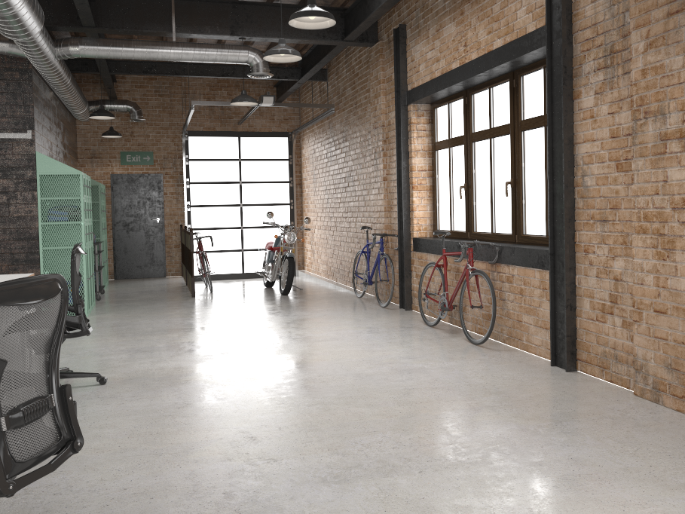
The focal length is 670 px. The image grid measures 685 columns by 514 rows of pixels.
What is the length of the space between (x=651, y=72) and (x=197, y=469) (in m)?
3.54

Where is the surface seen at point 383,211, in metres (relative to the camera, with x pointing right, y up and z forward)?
(0.56, 0.63, 9.12)

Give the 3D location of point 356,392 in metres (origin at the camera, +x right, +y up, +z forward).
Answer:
(0.10, -0.95, 4.72)

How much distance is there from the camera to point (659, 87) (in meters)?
4.06

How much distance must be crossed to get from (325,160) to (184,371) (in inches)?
286

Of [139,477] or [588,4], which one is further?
[588,4]

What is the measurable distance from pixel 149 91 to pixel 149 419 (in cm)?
1045

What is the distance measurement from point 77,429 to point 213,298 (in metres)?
7.92

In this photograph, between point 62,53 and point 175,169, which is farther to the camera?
point 175,169

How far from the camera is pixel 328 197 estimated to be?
12.1m

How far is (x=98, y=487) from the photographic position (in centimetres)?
322

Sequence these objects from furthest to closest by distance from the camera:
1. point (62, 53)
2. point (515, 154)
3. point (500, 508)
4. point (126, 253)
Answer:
point (126, 253) → point (62, 53) → point (515, 154) → point (500, 508)

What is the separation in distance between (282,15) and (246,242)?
619cm

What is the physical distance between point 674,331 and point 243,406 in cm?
277

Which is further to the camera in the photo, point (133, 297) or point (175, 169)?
point (175, 169)

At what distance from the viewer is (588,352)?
4967mm

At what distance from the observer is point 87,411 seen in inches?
176

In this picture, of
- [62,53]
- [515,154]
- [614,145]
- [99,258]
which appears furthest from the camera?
[99,258]

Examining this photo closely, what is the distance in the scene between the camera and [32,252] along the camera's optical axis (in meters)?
8.35

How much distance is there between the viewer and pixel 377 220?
937 cm

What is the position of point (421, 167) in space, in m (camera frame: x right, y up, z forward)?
(0.98, 1.11, 8.20)

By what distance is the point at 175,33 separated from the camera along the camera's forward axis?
816 cm

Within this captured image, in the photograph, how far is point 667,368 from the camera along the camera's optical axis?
13.6 feet
